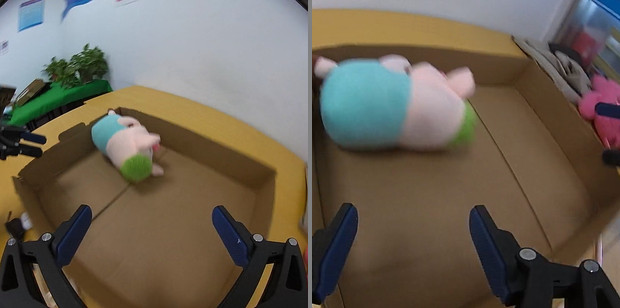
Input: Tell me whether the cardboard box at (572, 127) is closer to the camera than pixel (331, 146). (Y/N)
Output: N
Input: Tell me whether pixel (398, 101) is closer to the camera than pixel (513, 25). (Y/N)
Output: Y
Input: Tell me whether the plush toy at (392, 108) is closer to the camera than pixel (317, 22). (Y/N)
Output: Y
